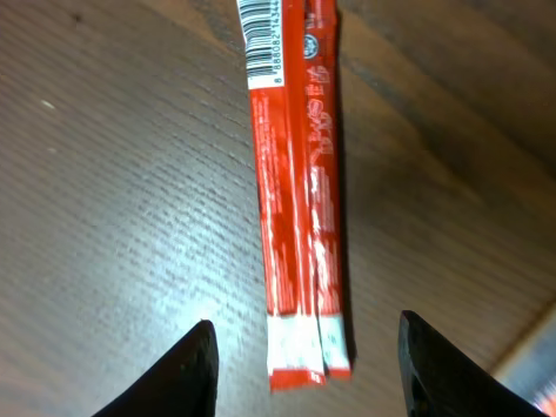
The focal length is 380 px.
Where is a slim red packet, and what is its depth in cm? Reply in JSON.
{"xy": [287, 25], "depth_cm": 12.7}
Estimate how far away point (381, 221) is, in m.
0.142
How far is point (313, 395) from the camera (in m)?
0.161
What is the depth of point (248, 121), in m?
0.141
